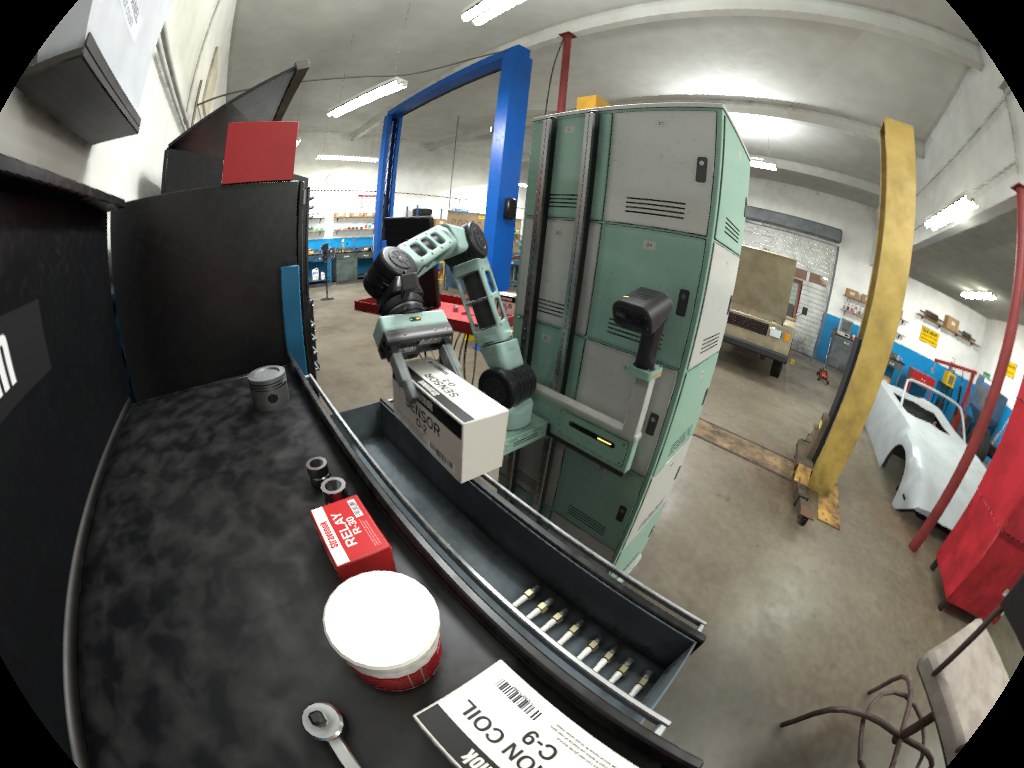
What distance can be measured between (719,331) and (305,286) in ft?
5.359

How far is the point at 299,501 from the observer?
390 mm

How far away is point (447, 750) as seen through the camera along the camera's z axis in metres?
0.130

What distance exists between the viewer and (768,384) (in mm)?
4196

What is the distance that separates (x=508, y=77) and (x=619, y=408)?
402.2 cm

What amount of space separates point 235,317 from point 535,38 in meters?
4.804

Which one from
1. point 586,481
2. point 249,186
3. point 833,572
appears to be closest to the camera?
point 249,186

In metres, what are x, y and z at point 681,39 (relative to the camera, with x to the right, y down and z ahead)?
(2.002, -4.068, 2.313)

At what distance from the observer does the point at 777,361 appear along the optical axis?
4.297m

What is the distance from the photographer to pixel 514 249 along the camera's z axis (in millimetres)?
9082

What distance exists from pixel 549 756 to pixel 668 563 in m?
1.667

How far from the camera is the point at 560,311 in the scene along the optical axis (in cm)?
93.1

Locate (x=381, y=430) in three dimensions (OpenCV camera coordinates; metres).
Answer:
(-0.413, 0.147, 1.047)

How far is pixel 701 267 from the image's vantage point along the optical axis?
63.3cm

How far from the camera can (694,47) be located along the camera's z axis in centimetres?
238.6

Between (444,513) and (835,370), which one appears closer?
(444,513)

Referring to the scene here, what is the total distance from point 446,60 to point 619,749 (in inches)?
252.97

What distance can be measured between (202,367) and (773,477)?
3323mm

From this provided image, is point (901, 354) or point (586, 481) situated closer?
point (586, 481)

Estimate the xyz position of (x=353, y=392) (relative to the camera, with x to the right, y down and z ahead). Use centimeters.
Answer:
(-137.8, 7.4, 282.5)

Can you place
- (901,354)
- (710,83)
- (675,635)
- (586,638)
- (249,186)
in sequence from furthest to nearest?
(901,354) > (710,83) > (249,186) > (586,638) > (675,635)

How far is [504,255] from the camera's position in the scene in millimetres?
3799
